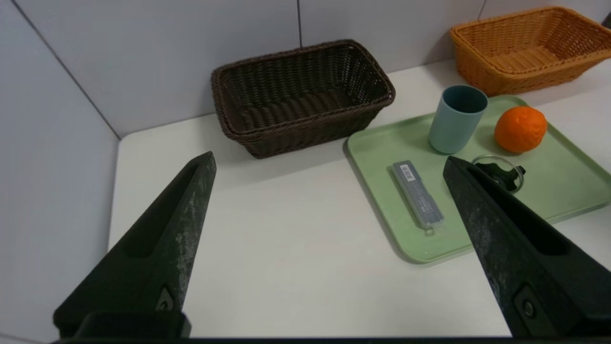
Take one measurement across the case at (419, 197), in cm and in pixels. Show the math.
Actual size ≈ 12.0 cm
Edges: (401, 161), (433, 225)
Size in pixels = √((433 − 401)² + (225 − 161)²) = 72 px
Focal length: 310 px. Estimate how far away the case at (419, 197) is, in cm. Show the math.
Distance from the camera = focal length × actual size / size in pixels = 310 × 12.0 / 72 = 51.7 cm
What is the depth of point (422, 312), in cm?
39.8
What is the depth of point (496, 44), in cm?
69.7
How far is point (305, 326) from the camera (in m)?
0.397
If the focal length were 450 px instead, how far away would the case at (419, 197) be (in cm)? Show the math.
Distance from the camera = focal length × actual size / size in pixels = 450 × 12.0 / 72 = 75.0 cm
